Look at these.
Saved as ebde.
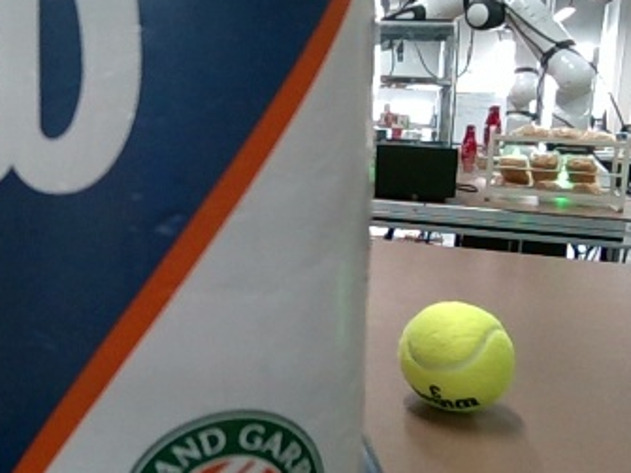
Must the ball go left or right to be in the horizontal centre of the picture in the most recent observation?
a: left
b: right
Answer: a
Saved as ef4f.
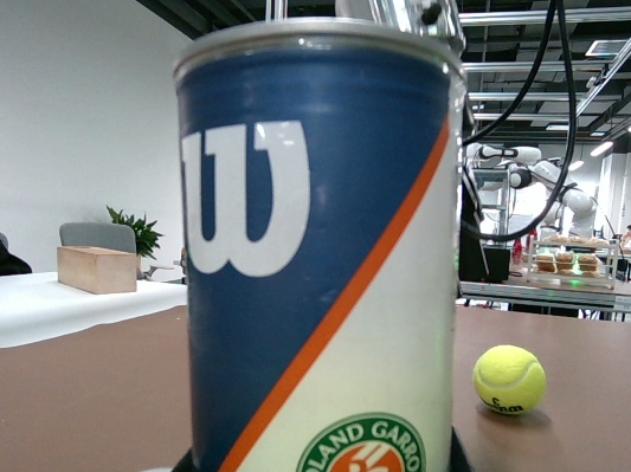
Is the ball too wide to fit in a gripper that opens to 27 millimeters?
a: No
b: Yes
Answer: b
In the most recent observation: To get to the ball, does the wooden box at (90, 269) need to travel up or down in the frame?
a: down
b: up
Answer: a
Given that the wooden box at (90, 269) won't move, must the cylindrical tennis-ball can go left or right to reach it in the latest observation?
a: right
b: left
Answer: b
